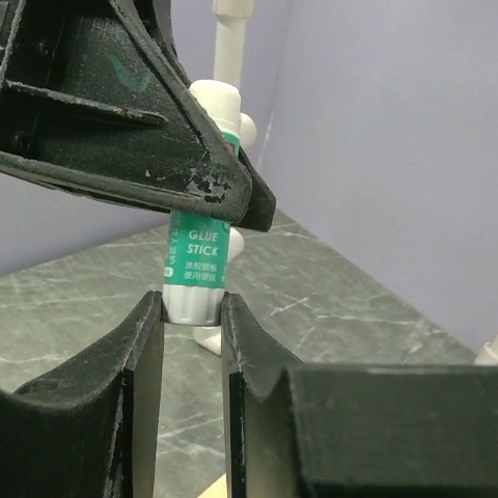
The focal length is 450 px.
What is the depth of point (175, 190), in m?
0.13
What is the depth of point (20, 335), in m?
0.61
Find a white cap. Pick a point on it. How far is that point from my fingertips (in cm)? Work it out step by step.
Where the fingertips would meet: at (196, 303), depth ≈ 14.9 cm
White cap: at (216, 93), depth ≈ 13.9 cm
Forward = object depth − fingertip depth = 13.9 − 14.9 = -1.0 cm
Right of the fingertips ≈ 0.7 cm
Down from the fingertips ≈ -6.6 cm
Total distance = √(forward² + right² + down²) = √((-1.0)² + 0.7² + (-6.6)²) = 6.7 cm
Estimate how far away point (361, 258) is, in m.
0.82
